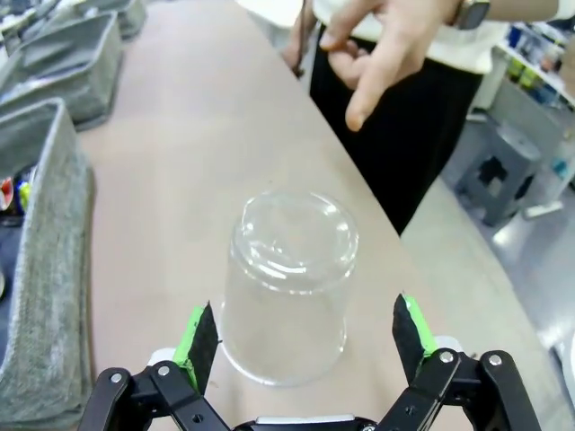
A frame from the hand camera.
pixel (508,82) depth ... 211 centimetres
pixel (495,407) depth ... 7 centimetres
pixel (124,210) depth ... 28 centimetres
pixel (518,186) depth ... 140 centimetres
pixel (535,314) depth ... 121 centimetres
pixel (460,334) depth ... 114 centimetres
